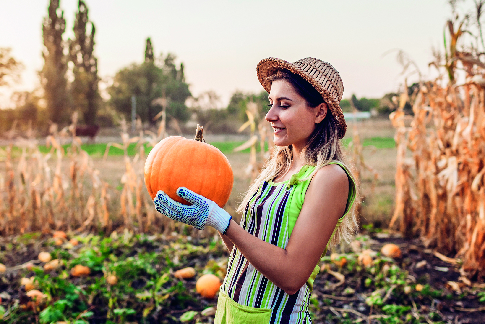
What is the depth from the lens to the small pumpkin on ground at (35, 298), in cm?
237.9
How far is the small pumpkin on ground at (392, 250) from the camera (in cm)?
358.2
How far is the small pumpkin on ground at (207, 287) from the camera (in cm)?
272.1
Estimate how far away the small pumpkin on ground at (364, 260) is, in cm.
328.3
